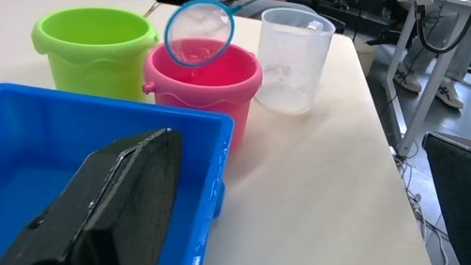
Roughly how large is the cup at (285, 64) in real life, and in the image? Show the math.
Actual size ≈ 12.3 cm
Edge pixels: (273, 109), (301, 10)
Size in the image = √((301 − 273)² + (109 − 10)²) = 103 px
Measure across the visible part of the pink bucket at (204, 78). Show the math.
Actual size ≈ 10.1 cm
Edge pixels: (154, 48), (249, 106)
Size in the image = √((249 − 154)² + (106 − 48)²) = 111 px
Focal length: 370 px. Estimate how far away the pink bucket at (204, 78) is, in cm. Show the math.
Distance from the camera = focal length × actual size / size in the image = 370 × 10.1 / 111 = 33.7 cm
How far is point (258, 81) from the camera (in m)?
0.34
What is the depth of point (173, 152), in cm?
9.4
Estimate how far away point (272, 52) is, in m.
0.41
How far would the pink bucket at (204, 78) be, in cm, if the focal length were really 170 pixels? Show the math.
Distance from the camera = focal length × actual size / size in the image = 170 × 10.1 / 111 = 15.5 cm
